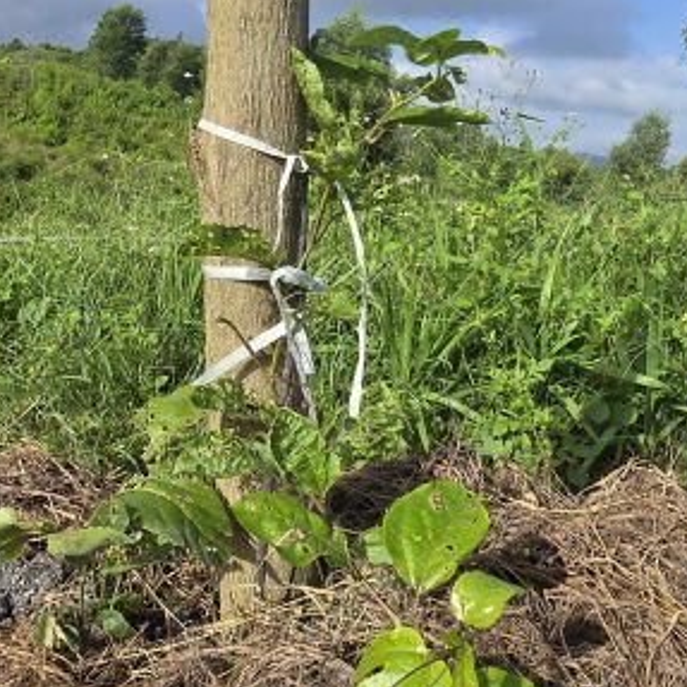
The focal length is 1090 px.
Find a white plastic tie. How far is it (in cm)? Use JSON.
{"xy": [288, 281], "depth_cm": 105.8}
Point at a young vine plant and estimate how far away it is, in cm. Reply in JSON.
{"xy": [300, 472], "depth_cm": 99.6}
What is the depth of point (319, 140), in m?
1.048
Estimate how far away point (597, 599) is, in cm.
103.9
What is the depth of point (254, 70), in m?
1.047
